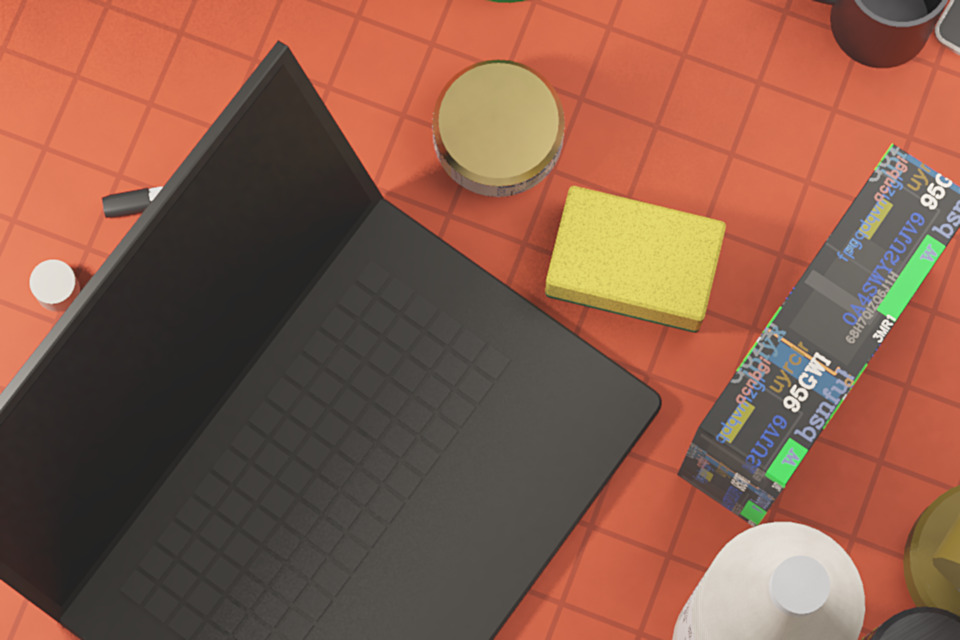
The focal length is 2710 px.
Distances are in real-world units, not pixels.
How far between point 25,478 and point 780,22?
0.587 m

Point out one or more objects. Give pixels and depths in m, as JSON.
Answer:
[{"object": "laptop", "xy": [298, 411], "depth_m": 1.717}, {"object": "bottle", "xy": [776, 589], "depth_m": 1.394}]

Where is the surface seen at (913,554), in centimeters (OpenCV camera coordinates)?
(26.9, 14.5, 167.8)

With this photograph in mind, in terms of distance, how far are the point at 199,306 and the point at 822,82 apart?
0.446m

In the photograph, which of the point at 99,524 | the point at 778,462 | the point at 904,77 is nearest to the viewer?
the point at 778,462

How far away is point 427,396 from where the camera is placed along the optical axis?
5.641ft

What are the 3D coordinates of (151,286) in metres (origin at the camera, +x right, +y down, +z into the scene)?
(-0.191, -0.019, 1.575)

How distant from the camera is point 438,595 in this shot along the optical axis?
5.553ft

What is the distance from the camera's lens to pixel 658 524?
5.626ft

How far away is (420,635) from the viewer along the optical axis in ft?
5.535

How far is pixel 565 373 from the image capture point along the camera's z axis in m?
1.724

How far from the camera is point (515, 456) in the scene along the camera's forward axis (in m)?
1.712

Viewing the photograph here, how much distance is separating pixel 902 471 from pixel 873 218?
21.1cm

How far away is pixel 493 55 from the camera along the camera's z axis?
1.783 m

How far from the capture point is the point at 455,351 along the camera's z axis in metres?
1.727

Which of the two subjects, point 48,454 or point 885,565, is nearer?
point 48,454

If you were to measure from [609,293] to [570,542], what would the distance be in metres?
0.159

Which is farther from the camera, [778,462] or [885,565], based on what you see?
[885,565]
